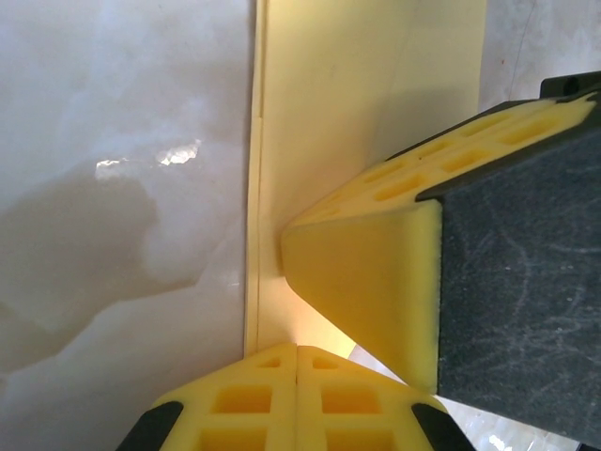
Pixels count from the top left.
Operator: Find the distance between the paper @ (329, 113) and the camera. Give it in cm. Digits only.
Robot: 9.3
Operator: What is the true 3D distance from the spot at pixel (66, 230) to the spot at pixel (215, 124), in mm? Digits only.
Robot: 34
